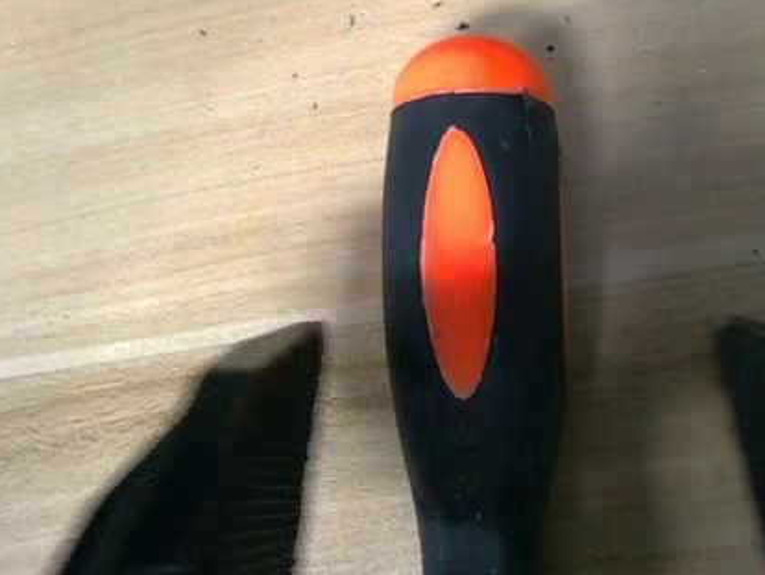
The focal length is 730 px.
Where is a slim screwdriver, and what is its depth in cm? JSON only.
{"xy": [475, 391], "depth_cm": 9.3}
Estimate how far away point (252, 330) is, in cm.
12.4
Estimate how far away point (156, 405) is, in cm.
12.6
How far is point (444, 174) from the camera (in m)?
0.10
